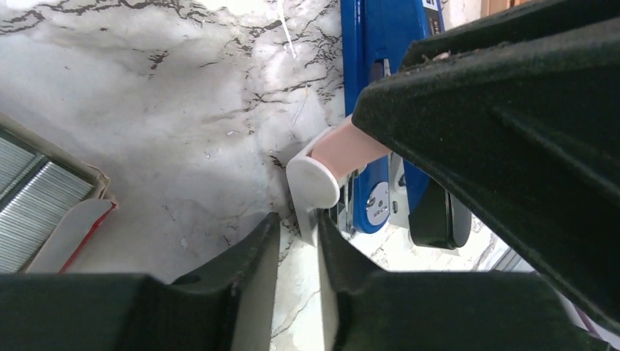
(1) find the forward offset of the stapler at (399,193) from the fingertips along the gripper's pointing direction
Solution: Around 2.6 cm.
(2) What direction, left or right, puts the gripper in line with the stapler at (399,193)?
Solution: Right.
